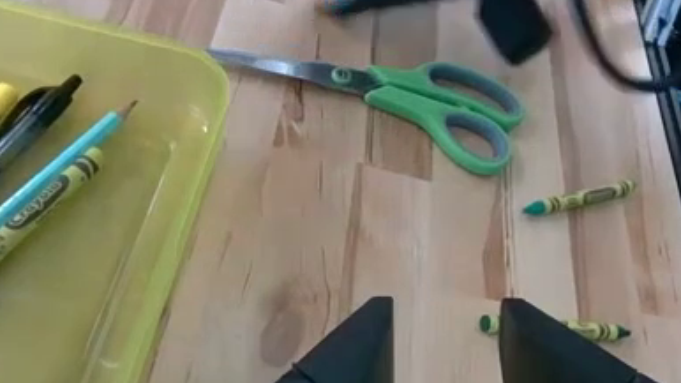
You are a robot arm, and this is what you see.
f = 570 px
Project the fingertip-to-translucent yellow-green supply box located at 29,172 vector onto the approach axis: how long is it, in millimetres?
Roughly 138 millimetres.
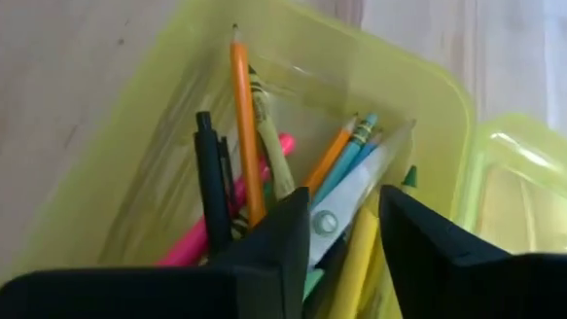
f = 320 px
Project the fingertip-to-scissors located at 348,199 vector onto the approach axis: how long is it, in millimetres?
Roughly 29 millimetres.
